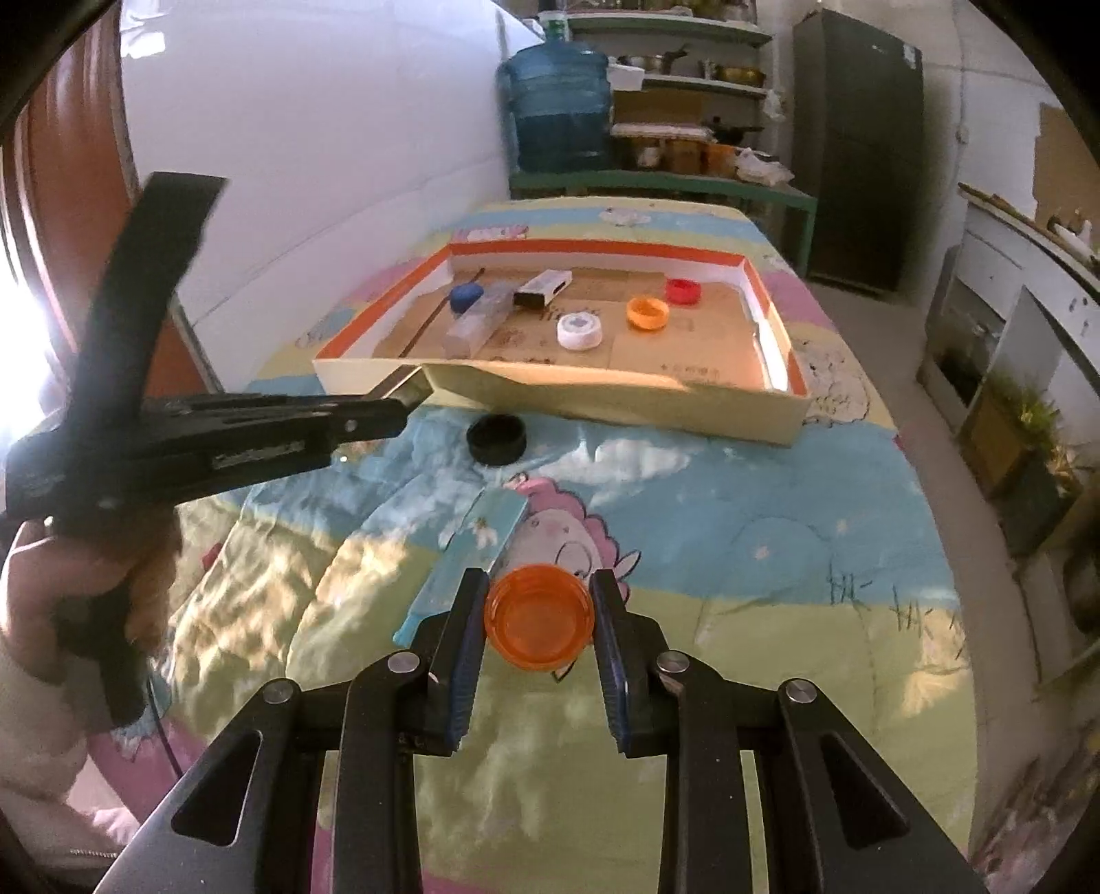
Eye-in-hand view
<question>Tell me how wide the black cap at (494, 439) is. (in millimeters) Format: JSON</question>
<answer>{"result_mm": 30}</answer>
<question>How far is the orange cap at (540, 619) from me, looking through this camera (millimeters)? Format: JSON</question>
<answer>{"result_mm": 112}</answer>
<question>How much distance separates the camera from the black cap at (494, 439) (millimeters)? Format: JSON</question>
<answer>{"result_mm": 214}</answer>
